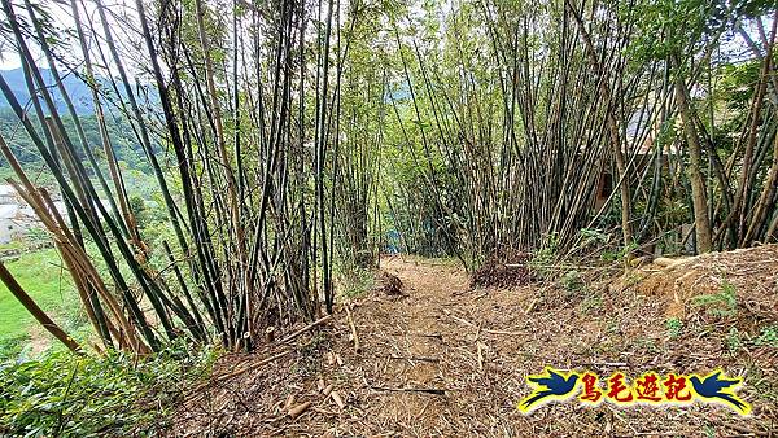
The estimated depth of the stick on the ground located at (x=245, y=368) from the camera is 314.6cm.
